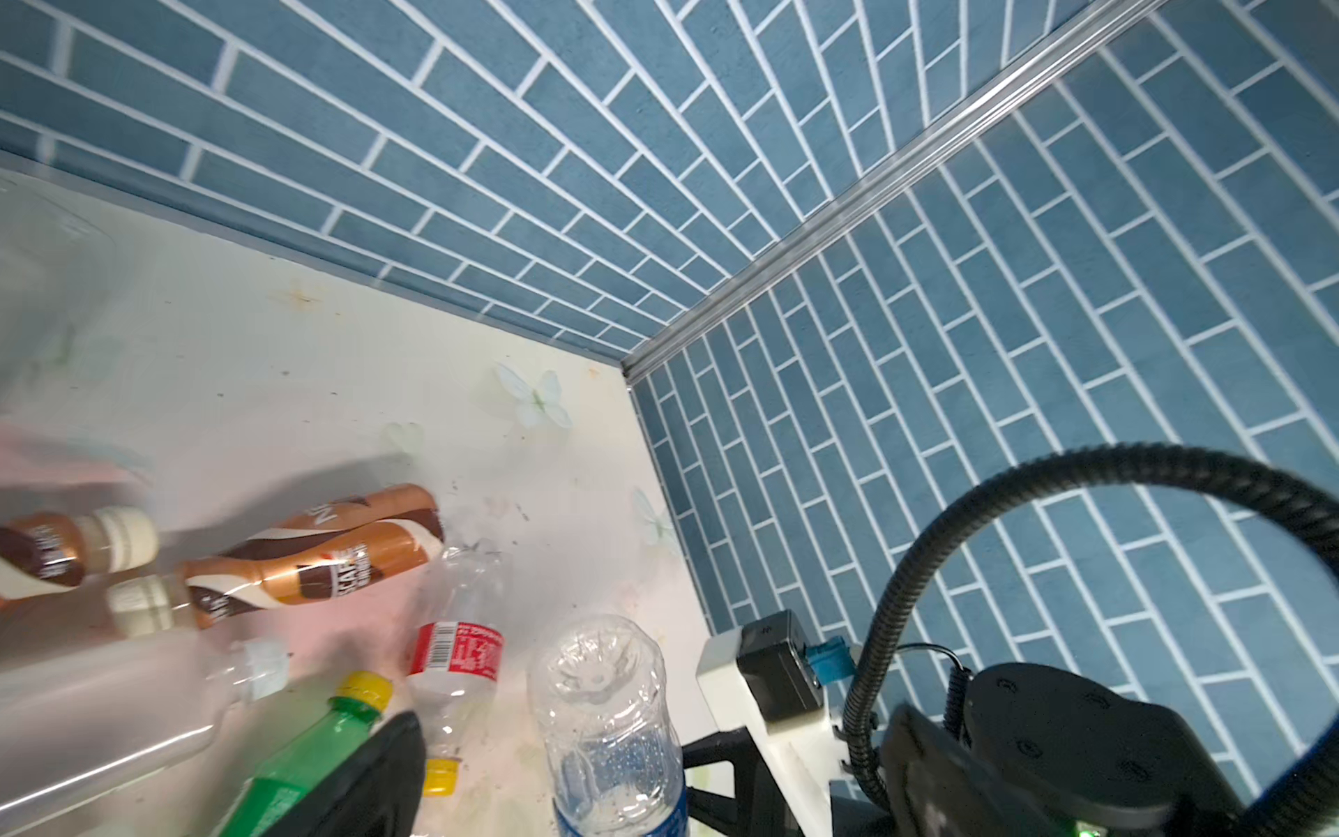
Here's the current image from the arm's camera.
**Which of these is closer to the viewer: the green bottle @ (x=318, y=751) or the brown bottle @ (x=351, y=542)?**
Closer: the green bottle

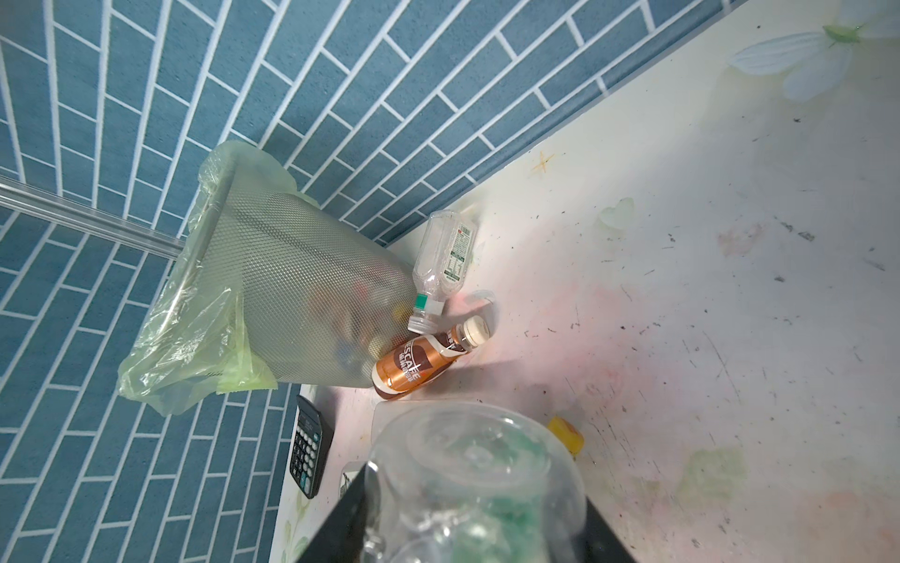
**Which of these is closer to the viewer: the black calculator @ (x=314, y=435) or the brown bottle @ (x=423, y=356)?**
Closer: the brown bottle

